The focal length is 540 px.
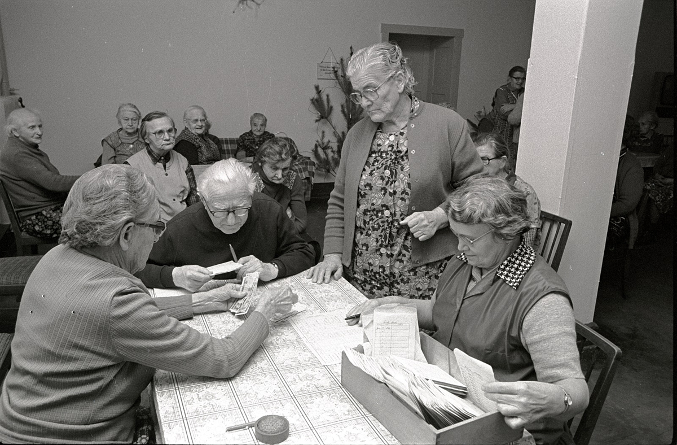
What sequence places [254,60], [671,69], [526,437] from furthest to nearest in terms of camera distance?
[671,69], [254,60], [526,437]

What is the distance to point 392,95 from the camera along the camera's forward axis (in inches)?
102

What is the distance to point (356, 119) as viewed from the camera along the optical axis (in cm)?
898

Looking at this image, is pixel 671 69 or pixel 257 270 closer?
pixel 257 270

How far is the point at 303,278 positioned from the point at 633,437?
2.12 m

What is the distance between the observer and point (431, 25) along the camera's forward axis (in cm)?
941

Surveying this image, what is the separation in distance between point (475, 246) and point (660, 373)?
287 centimetres

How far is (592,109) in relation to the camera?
11.1 ft

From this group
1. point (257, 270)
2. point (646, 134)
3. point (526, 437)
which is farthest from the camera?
point (646, 134)

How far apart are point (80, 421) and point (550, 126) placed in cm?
308

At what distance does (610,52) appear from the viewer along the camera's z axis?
3348mm

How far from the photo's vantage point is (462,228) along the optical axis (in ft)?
6.10

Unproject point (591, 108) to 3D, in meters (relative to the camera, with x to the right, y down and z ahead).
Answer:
(1.59, -0.71, 3.38)

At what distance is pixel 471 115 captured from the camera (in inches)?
393

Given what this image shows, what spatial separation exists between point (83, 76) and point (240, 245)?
5972 millimetres

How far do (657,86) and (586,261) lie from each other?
835 centimetres

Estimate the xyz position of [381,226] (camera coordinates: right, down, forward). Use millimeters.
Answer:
(214, 18, 2695)

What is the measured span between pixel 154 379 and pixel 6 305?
8.14ft

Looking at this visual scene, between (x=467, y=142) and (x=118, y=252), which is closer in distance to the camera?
(x=118, y=252)

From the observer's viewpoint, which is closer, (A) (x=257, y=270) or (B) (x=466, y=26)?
(A) (x=257, y=270)

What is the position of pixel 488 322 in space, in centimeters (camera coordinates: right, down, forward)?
(51, 34, 182)

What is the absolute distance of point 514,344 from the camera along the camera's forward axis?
1.76 m

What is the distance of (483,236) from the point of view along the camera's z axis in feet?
6.04
